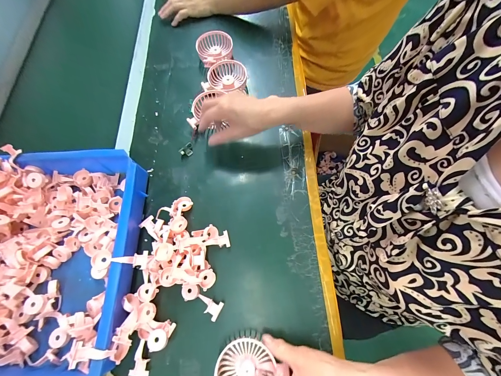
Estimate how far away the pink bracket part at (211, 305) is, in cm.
36.9
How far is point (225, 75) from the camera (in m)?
0.508
